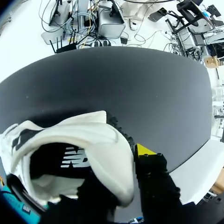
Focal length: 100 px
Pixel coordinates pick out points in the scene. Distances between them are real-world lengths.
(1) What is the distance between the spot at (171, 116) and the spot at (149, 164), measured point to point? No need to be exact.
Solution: I'd say 21cm.
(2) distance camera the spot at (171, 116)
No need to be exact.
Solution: It's roughly 23cm from the lens.
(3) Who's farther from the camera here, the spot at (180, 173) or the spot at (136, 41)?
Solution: The spot at (136, 41) is deeper.
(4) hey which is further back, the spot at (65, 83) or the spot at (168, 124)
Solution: Looks like the spot at (168, 124).
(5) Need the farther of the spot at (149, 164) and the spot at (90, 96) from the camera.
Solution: The spot at (90, 96), it's more distant.
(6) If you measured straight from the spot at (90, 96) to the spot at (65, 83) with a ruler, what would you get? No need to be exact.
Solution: About 6cm.
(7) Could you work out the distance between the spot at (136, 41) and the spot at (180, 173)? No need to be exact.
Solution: It's about 131cm.
